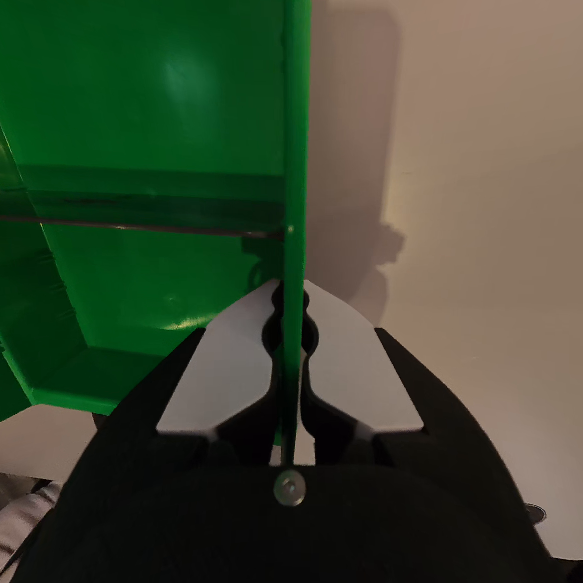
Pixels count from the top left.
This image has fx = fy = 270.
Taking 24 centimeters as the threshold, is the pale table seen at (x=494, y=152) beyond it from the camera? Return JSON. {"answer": false}
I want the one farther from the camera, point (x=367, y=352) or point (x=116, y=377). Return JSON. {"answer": "point (x=116, y=377)"}
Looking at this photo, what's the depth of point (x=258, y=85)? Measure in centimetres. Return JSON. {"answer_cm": 13.5}
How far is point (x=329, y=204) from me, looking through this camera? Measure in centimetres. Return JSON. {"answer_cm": 15.7}
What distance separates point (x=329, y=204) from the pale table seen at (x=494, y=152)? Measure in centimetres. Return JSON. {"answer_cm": 8.3}
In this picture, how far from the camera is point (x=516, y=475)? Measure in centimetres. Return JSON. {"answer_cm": 21.7}
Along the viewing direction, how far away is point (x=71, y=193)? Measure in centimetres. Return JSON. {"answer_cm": 17.6}
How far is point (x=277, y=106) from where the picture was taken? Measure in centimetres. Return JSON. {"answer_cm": 13.7}
